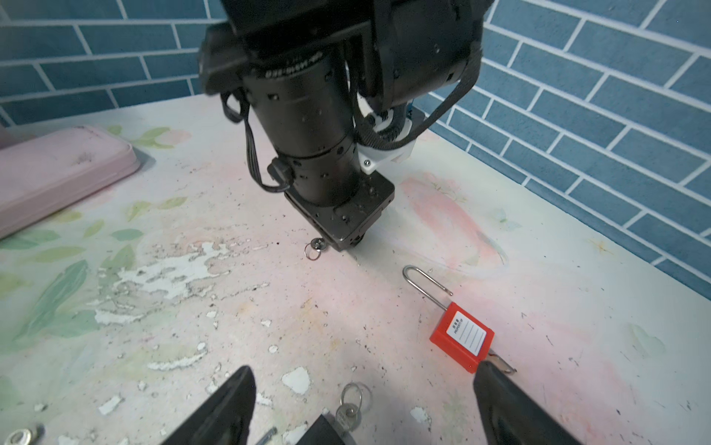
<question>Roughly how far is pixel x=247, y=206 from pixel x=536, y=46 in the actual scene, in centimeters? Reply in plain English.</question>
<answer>Taking depth into account, pixel x=247, y=206 and pixel x=536, y=46 are 47.8 cm apart.</answer>
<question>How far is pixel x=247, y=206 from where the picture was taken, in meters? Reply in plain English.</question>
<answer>The camera is separated from pixel x=247, y=206 by 0.309 m.</answer>
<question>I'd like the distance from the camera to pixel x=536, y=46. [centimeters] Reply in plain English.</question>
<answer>From the viewpoint of this photo, pixel x=536, y=46 is 38.2 cm away.</answer>
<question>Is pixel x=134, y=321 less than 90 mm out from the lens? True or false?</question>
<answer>False.</answer>
